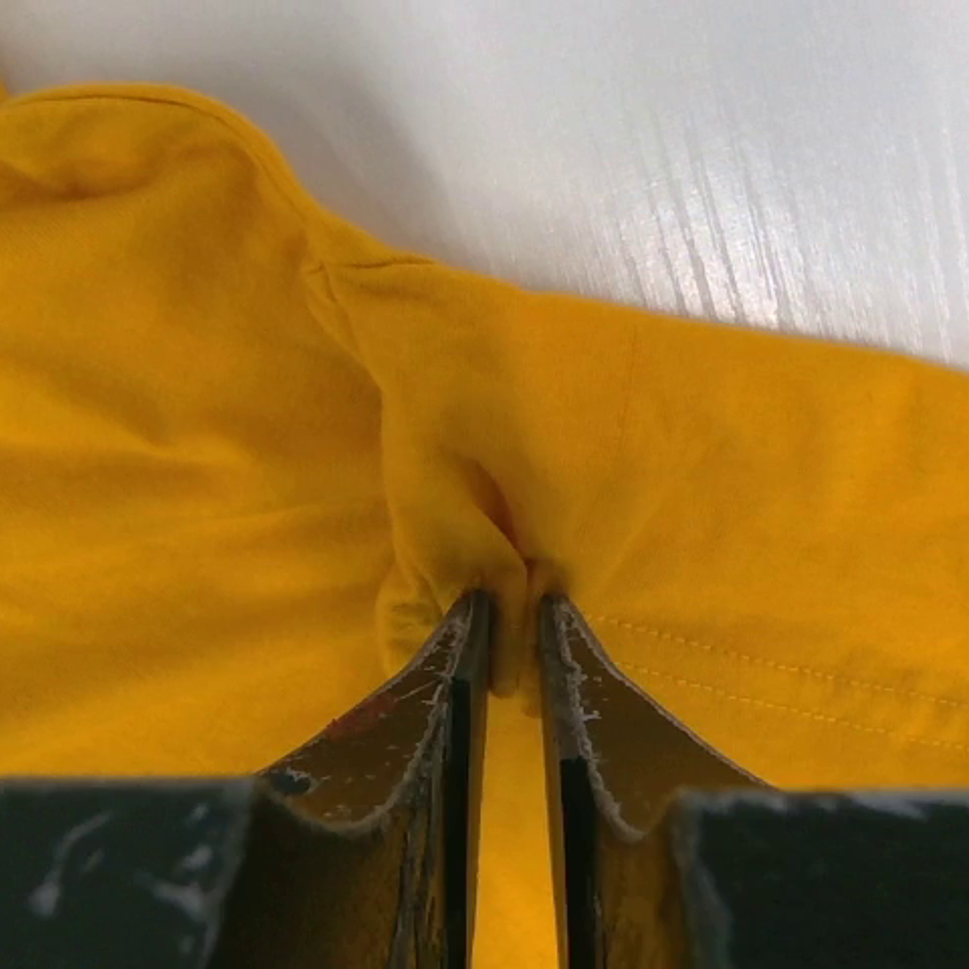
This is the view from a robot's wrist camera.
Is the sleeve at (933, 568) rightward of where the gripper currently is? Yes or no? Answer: yes
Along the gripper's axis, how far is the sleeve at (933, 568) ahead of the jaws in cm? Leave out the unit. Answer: 0.8
